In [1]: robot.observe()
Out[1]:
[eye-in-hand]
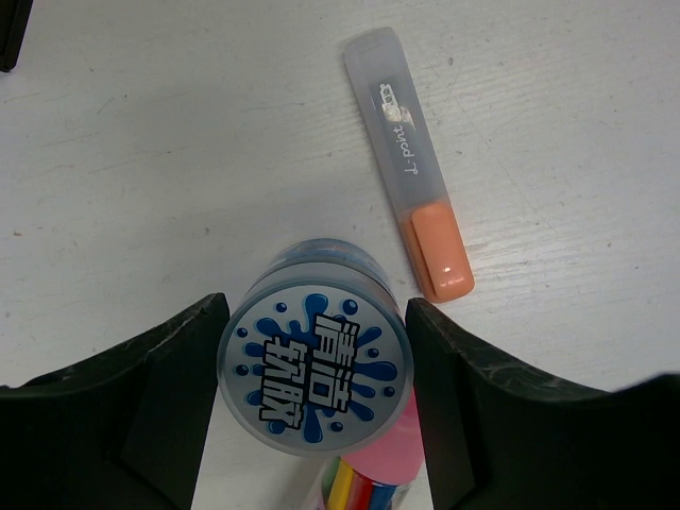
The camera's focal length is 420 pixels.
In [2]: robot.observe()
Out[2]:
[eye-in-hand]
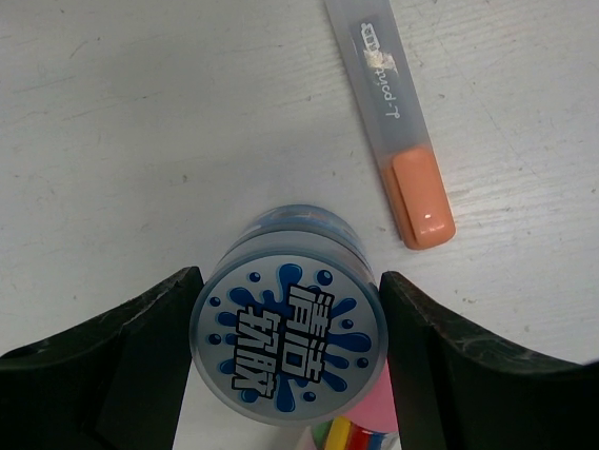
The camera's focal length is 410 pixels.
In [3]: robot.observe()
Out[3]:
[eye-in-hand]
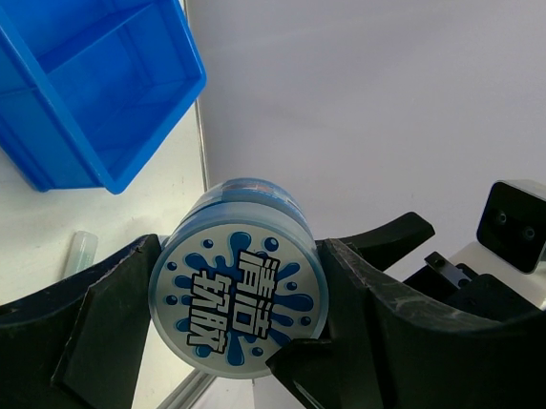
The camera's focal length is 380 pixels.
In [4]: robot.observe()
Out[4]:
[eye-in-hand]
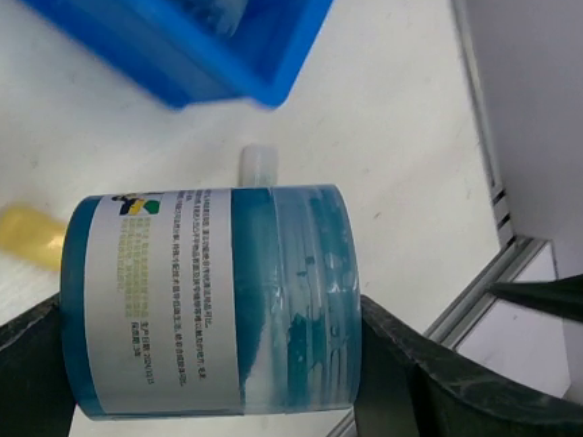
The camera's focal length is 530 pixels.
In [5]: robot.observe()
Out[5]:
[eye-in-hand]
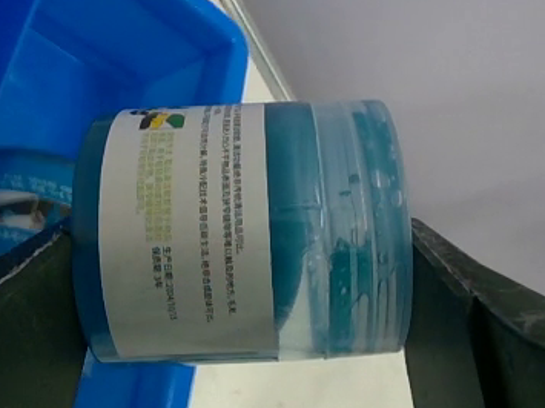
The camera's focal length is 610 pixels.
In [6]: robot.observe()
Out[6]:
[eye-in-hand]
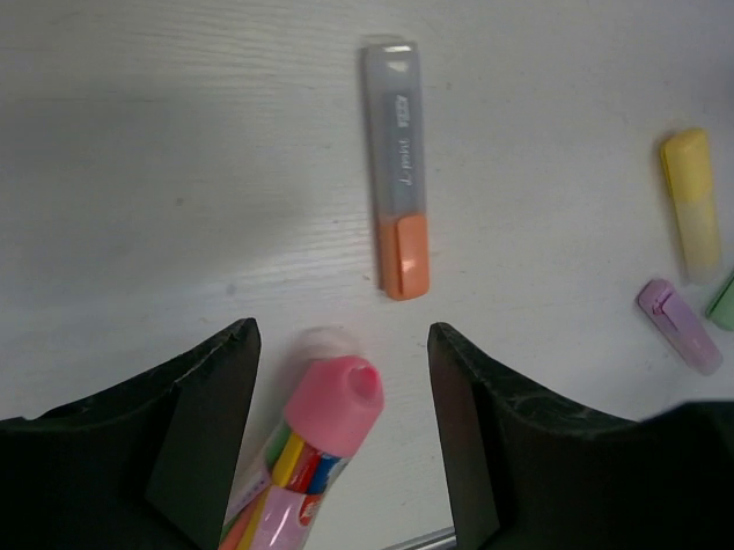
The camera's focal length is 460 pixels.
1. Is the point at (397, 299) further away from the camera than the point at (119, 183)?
yes
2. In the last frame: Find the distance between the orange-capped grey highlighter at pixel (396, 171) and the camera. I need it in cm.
The orange-capped grey highlighter at pixel (396, 171) sits about 20.5 cm away.
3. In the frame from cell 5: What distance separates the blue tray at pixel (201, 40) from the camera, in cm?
About 27.3 cm from the camera.
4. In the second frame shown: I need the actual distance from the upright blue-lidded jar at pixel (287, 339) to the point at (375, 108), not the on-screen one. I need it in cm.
Roughly 9.9 cm in a straight line.
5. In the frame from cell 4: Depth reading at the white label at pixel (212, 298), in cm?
The white label at pixel (212, 298) sits about 11.8 cm away.
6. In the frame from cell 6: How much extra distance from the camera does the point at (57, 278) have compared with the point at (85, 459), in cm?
It's 12.3 cm farther away.
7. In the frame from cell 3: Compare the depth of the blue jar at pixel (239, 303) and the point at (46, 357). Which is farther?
My answer is the blue jar at pixel (239, 303).
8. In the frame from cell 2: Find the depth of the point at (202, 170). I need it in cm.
Its depth is about 19.4 cm.
